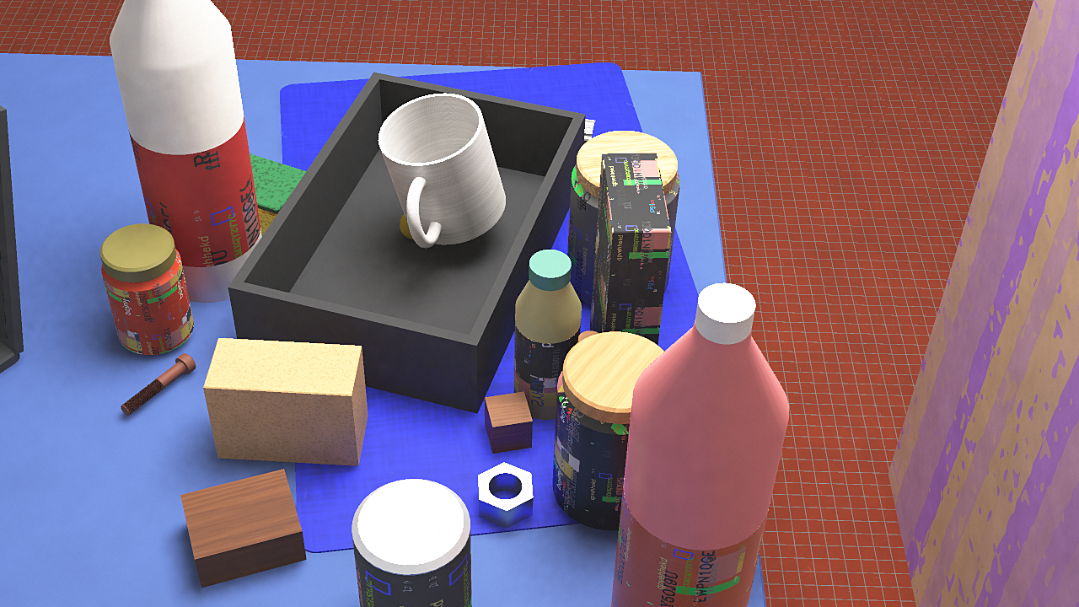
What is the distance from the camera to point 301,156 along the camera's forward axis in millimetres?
1314

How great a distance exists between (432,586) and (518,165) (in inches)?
20.62

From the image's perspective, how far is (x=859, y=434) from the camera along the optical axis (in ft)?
6.35

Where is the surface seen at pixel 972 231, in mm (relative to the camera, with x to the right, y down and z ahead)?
(476, -79, 1555)

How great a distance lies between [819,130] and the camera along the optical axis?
2.43m

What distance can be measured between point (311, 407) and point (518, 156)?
0.38m

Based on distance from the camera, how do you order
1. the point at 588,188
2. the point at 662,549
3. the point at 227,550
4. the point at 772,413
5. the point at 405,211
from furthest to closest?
the point at 405,211 > the point at 588,188 > the point at 227,550 > the point at 662,549 > the point at 772,413

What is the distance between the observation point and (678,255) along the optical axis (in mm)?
1228

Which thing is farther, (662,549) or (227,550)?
(227,550)

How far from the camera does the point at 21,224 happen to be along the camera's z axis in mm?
1238

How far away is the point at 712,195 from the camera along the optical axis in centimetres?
129.0

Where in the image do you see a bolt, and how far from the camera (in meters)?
[159,383], 1.092 meters

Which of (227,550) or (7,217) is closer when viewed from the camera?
(227,550)

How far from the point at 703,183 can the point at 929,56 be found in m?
1.46

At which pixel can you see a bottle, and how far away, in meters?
(700, 464), 0.762 meters

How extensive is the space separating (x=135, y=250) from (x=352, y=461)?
233mm

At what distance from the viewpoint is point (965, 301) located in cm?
157.2

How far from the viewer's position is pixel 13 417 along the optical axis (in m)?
1.08

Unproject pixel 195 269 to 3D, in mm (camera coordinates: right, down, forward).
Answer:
(-280, -28, 1147)
